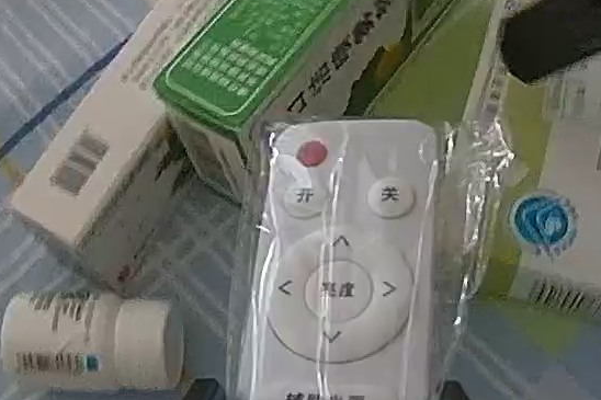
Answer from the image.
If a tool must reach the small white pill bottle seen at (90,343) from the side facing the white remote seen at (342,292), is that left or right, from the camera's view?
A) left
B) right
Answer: B
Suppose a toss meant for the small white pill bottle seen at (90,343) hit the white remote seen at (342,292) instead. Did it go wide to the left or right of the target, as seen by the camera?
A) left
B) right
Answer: B
